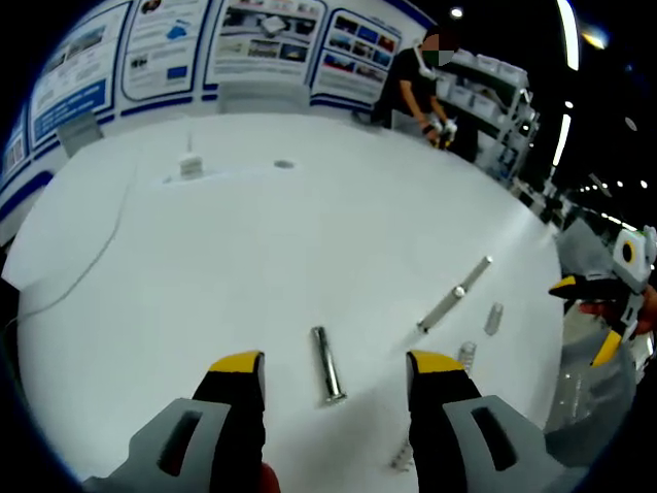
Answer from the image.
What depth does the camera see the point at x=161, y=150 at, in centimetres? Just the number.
35.4

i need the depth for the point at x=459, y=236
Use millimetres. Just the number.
350

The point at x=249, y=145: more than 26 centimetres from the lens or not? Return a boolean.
True

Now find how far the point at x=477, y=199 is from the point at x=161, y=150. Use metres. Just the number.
0.904

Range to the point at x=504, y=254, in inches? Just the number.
14.2

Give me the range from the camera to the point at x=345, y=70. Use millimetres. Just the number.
1723

